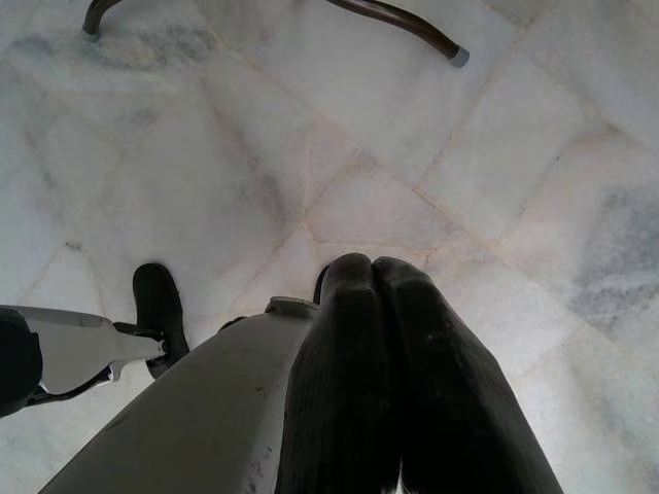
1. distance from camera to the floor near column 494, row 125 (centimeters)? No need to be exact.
63 centimeters.
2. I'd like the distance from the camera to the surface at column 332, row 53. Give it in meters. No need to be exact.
0.66 meters.
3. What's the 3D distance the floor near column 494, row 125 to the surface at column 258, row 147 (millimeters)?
369 millimeters.
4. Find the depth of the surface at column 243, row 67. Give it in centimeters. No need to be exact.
67 centimeters.
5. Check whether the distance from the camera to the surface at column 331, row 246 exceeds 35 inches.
No.
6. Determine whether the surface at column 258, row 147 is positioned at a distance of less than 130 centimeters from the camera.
Yes.
